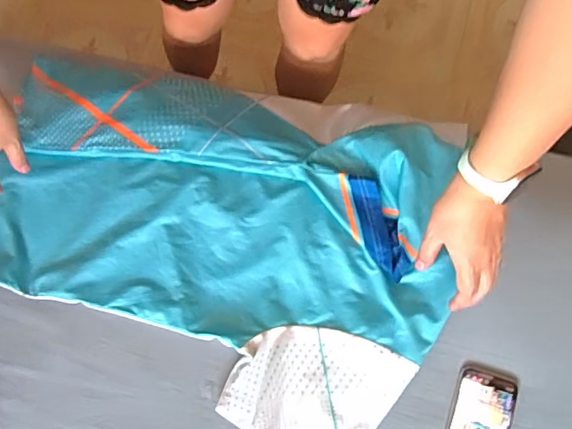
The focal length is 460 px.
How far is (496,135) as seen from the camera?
435 mm

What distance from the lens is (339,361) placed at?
0.606m

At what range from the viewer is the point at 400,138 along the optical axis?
2.164 feet

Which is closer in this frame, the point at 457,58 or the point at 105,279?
the point at 105,279

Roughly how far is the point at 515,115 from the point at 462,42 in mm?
1056

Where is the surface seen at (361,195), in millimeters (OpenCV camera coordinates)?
(99, -22, 649)

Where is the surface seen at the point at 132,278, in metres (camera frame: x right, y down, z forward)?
(-0.213, 0.089, 0.603)

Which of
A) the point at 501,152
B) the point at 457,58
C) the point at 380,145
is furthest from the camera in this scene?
the point at 457,58

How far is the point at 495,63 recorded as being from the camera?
51.75 inches

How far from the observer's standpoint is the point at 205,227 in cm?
63.9

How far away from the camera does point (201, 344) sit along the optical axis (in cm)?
61.0

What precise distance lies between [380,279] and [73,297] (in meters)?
0.413

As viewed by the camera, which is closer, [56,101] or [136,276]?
[136,276]

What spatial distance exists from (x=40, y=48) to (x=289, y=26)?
910mm

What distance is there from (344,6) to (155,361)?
1.823ft

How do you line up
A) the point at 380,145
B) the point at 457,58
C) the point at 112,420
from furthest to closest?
1. the point at 457,58
2. the point at 380,145
3. the point at 112,420

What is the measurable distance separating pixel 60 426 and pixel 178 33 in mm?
624

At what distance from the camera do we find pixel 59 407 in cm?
55.9

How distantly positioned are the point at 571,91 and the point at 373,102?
0.915 meters

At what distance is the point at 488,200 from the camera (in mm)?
487

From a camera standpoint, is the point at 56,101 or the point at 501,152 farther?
the point at 56,101

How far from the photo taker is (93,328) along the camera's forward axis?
61.0 cm

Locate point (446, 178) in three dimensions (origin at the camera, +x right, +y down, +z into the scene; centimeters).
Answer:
(21.2, -4.5, 66.2)
